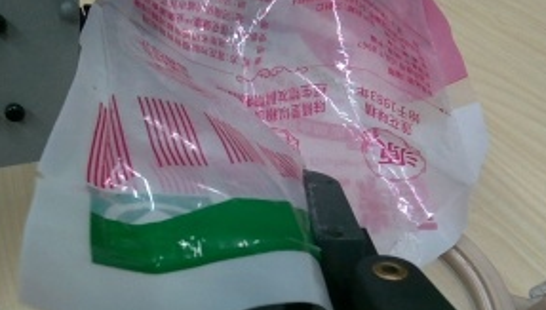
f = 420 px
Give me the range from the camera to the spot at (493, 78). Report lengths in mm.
It's about 312 mm away.
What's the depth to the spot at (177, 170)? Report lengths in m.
Somewhere near 0.078 m.
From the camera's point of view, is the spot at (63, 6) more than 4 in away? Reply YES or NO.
NO.
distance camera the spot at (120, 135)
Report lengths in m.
The depth is 0.078 m.
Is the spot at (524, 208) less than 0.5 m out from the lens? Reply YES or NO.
YES.
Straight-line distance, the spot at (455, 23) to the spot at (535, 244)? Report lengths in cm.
Approximately 20.5 cm.
